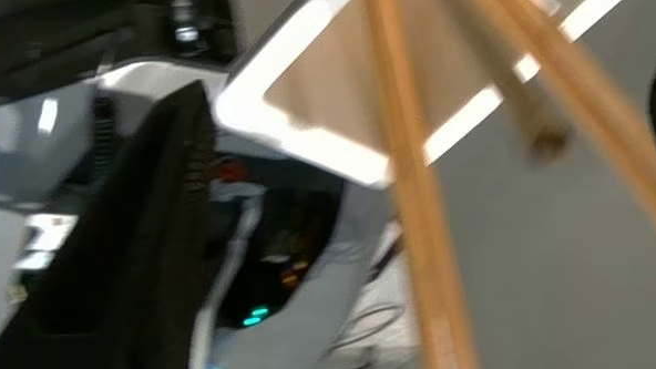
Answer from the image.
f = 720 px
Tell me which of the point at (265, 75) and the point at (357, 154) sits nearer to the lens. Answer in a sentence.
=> Between the point at (265, 75) and the point at (357, 154), the lens is nearest to the point at (265, 75).
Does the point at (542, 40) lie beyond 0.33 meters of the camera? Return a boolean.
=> false
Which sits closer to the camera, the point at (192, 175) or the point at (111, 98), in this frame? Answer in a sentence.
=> Depth-wise, of the point at (192, 175) and the point at (111, 98), the nearer is the point at (192, 175).
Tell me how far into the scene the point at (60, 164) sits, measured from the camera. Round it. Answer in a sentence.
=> The depth of the point at (60, 164) is 0.70 meters.
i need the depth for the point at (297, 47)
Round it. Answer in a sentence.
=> The point at (297, 47) is at a depth of 0.19 meters.
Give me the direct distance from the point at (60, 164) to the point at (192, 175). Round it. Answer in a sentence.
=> From the point at (60, 164) to the point at (192, 175) it is 0.63 meters.
